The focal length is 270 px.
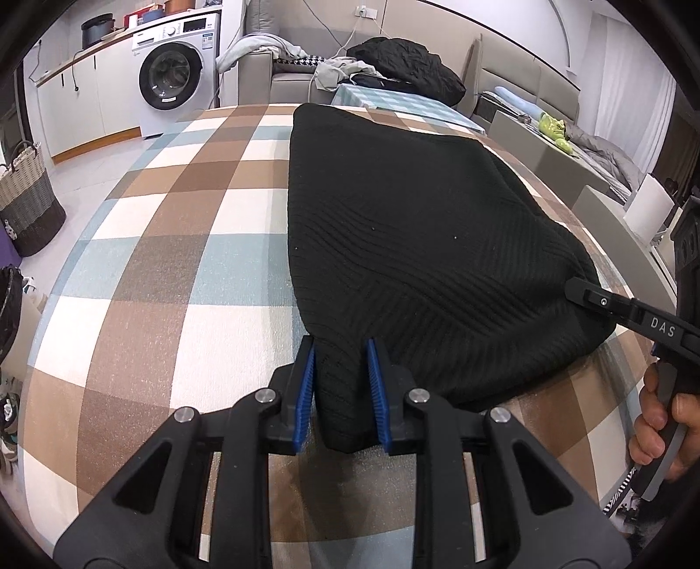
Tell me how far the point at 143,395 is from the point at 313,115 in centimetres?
37.8

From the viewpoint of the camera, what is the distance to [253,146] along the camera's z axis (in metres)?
0.317

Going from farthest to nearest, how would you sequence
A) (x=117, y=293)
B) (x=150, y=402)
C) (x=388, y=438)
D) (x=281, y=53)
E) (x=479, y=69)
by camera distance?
1. (x=479, y=69)
2. (x=281, y=53)
3. (x=117, y=293)
4. (x=150, y=402)
5. (x=388, y=438)

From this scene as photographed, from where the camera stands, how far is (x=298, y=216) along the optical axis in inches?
7.48

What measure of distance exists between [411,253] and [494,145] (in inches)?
21.96

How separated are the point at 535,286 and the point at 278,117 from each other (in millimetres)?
460

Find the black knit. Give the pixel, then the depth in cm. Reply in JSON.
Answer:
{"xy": [416, 244], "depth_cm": 19.7}

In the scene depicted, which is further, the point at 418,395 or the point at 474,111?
the point at 474,111

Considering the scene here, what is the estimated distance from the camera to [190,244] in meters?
0.191

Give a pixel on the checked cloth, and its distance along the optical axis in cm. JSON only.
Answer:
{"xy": [174, 272], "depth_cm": 17.1}

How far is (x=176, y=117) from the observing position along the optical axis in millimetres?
1492

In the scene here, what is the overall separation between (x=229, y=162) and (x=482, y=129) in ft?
4.317

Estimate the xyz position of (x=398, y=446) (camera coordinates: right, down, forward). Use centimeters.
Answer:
(1.5, 4.8, 6.4)

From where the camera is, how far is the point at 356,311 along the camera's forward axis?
15.3 centimetres

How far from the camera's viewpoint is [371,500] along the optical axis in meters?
0.099

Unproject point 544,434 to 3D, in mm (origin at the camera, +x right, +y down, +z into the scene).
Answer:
(140, 110, 123)

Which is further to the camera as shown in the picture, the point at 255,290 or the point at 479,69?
the point at 479,69

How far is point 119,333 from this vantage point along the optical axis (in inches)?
5.12

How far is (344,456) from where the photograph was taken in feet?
0.373
